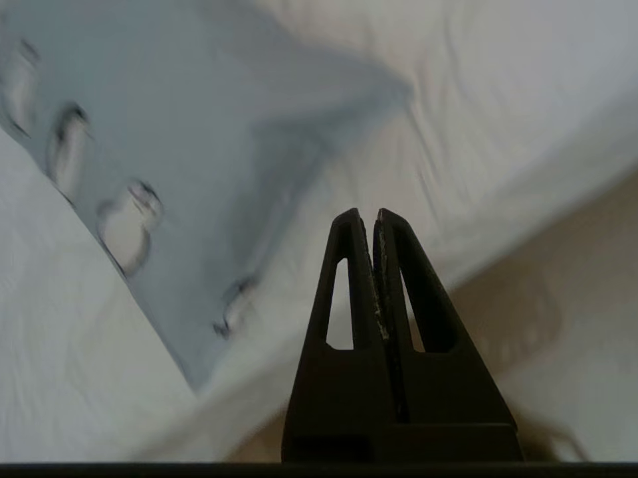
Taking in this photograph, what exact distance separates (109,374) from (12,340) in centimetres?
21.9

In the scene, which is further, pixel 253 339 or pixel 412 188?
pixel 253 339

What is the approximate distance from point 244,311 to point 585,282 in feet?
2.581

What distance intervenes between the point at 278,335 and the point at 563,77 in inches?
16.07

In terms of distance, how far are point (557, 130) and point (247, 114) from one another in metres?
0.292

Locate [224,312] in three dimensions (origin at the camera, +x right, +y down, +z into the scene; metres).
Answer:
(-0.100, 0.078, 0.458)

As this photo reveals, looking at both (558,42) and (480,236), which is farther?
(480,236)

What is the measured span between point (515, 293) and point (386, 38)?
74.2cm

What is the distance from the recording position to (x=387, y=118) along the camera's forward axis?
45.3cm

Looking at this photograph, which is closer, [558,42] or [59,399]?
[558,42]

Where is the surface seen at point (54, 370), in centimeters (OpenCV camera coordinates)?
(-39.5, 19.7, 65.7)

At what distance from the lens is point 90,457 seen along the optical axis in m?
0.646

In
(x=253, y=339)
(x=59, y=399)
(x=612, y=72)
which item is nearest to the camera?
(x=612, y=72)

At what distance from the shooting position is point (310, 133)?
37.4cm

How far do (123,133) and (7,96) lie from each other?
0.245 metres

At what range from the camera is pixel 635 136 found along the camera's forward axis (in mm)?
440

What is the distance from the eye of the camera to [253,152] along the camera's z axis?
36.7 cm

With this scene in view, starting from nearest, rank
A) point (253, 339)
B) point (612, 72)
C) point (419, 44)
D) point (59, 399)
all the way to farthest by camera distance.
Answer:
point (612, 72) < point (419, 44) < point (253, 339) < point (59, 399)

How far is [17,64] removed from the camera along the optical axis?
50.4 cm

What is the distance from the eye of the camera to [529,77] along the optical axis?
1.316 feet

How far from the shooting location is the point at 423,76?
0.440 meters

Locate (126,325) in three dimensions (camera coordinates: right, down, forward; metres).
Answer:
(-0.264, 0.120, 0.601)

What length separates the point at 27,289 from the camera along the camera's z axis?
69.9 centimetres
